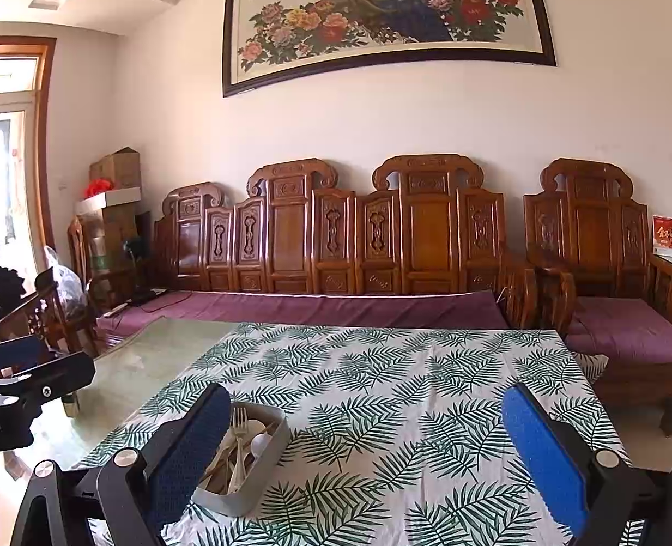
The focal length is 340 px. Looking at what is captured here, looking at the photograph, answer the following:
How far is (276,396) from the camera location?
66.3 cm

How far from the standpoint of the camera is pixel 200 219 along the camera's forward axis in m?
1.935

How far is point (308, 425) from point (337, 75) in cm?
162.6

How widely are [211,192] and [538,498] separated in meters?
2.033

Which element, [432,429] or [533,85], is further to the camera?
[533,85]

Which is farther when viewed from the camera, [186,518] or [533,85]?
[533,85]

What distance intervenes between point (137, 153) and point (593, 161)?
9.311 ft

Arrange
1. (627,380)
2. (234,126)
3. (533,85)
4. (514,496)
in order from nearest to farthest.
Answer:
(514,496) → (627,380) → (533,85) → (234,126)

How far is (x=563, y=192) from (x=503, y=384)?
115.1 cm

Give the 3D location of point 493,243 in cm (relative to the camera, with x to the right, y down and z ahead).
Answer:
(71.2, -14.1, 140.6)

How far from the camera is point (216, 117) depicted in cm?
180.3

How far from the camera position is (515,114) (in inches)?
51.40

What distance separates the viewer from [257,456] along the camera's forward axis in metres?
0.474

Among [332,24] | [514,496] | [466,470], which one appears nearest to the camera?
[514,496]

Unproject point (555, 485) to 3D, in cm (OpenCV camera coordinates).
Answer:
(6.0, 5.9, 6.4)

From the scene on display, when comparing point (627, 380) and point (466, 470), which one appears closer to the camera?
point (466, 470)

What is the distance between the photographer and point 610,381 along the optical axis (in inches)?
29.67

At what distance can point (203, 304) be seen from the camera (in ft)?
5.474

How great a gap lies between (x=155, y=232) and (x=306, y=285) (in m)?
1.205

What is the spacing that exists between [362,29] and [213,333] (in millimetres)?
1587

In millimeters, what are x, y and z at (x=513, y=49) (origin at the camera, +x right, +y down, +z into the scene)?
(823, -1116, 1196)

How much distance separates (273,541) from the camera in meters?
0.327

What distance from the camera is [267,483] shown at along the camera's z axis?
17.08 inches
